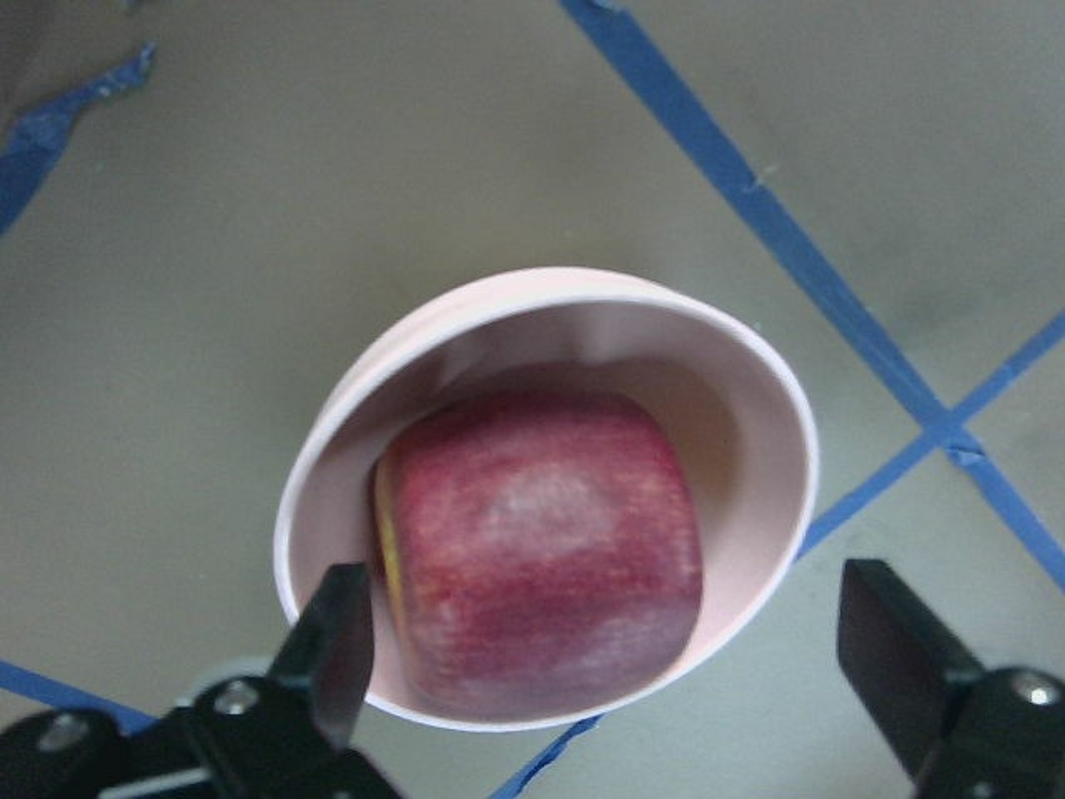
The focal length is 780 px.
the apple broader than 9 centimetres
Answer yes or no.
no
